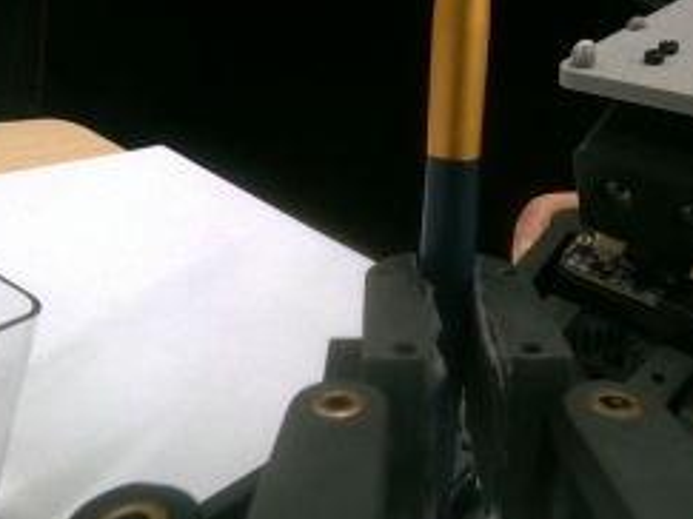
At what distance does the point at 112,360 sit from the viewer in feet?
0.972

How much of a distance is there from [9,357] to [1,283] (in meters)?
0.022

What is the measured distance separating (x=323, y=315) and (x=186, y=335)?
99mm

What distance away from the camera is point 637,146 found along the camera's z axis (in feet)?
0.471

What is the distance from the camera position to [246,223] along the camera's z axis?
480 millimetres

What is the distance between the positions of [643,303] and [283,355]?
23.5cm

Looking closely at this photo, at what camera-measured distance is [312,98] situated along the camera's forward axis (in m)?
0.956

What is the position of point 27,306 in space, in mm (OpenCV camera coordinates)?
(-90, 13, 179)

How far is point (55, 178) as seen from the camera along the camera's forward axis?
16.87 inches

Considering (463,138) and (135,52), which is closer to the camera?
(463,138)

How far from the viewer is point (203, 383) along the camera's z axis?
12.03 inches

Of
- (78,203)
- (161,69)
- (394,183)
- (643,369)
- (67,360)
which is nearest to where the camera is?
(643,369)

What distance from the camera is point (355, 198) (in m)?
0.955

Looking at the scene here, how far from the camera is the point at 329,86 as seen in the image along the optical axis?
93.8cm

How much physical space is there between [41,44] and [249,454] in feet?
3.845

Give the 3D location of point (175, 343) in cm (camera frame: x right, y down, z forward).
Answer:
(-8.8, 4.4, 32.5)

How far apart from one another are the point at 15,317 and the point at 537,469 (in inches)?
6.43

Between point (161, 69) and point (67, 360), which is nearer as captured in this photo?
point (67, 360)

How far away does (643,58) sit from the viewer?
133mm

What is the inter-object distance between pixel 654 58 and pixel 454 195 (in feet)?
0.266

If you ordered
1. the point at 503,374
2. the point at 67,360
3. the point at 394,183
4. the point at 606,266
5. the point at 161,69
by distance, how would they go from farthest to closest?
the point at 161,69, the point at 394,183, the point at 67,360, the point at 606,266, the point at 503,374

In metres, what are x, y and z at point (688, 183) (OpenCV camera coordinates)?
(0.078, -0.017, 0.135)

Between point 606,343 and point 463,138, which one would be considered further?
point 606,343
